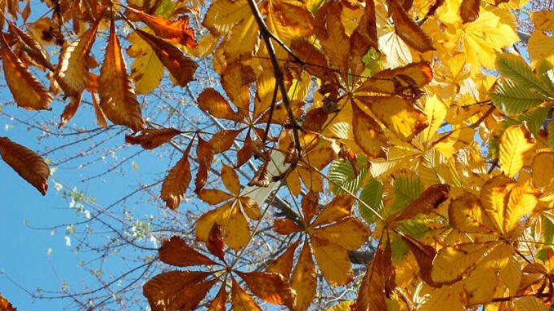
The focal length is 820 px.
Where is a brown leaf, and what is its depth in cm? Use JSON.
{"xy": [118, 88], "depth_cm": 113.0}
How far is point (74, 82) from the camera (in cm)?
107.1
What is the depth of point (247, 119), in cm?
131.6
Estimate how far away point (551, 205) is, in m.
1.288
